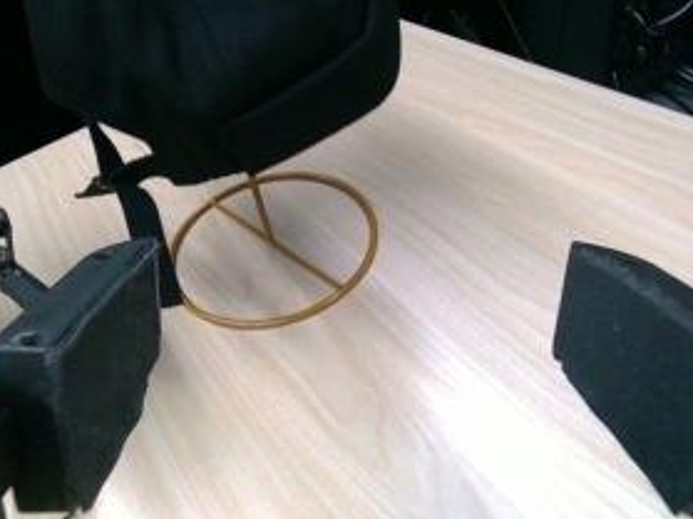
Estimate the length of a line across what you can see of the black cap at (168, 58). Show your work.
Physical span ≈ 16.3 cm
Endpoints: (36, 58), (398, 58)
Apparent span = 398 − 36 = 362 px
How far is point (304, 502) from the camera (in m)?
0.266
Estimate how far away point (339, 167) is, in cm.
45.8
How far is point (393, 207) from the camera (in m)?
0.410
